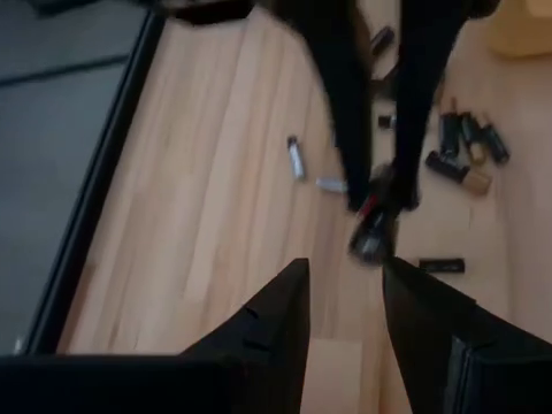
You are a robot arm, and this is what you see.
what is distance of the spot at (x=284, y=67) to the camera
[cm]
38.8 centimetres
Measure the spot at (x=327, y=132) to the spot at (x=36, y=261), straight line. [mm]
1818 millimetres
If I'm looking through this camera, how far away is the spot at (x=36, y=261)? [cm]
174.0 centimetres
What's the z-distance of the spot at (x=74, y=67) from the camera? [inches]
89.5 inches
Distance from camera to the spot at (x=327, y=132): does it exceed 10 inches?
yep
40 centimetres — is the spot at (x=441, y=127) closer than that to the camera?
yep
